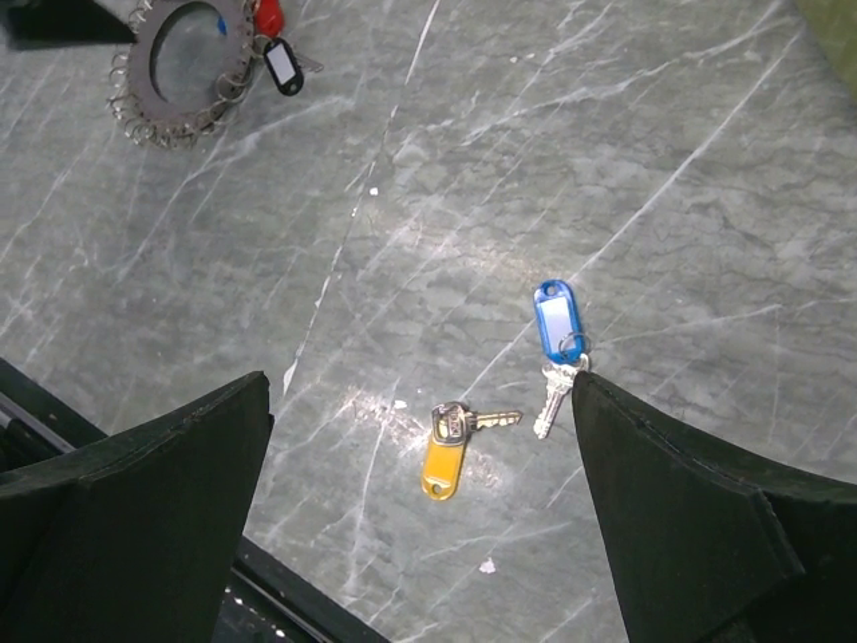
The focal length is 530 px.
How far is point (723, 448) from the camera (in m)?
0.09
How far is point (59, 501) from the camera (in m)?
0.07
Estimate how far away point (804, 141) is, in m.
0.26
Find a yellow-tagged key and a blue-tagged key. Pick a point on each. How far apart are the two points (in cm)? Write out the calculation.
Yellow-tagged key: at (453, 421), depth ~ 31.3 cm
Blue-tagged key: at (564, 342), depth ~ 29.3 cm
Difference in the image plane ~ 7.8 cm
Depth difference = 31.3 - 29.3 = 2.0 cm
Distance = sqrt(difference in the image plane**2 + depth difference**2) = sqrt(7.8**2 + 2.0**2) = 8.1 cm
